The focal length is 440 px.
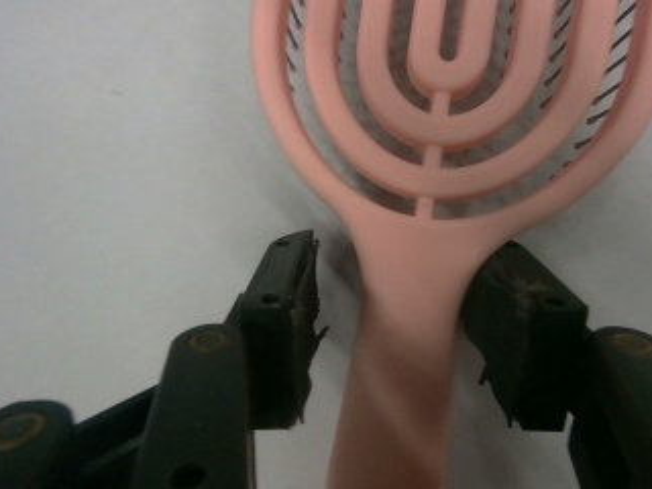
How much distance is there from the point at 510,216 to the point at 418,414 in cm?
3.8

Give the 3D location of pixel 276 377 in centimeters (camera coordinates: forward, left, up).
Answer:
(7.1, 0.8, -2.1)

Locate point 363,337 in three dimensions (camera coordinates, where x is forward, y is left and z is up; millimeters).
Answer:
(81, -7, -17)

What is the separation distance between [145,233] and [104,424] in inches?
2.57

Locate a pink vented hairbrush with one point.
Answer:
[457, 104]

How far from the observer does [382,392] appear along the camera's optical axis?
0.259 feet

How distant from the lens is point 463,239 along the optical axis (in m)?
0.076

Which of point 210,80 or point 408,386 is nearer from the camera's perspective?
point 408,386

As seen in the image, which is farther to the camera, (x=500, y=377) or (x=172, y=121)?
(x=172, y=121)

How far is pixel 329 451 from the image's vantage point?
114mm

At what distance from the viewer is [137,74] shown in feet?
0.392

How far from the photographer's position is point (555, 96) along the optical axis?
6.9 cm

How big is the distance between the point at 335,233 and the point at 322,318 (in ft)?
0.073

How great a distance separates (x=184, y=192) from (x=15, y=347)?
0.064m

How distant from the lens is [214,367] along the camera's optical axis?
0.062 metres

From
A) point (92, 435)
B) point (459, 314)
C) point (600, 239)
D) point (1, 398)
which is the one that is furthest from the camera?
point (1, 398)

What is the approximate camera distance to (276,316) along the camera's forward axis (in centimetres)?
6.9

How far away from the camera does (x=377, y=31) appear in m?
0.074
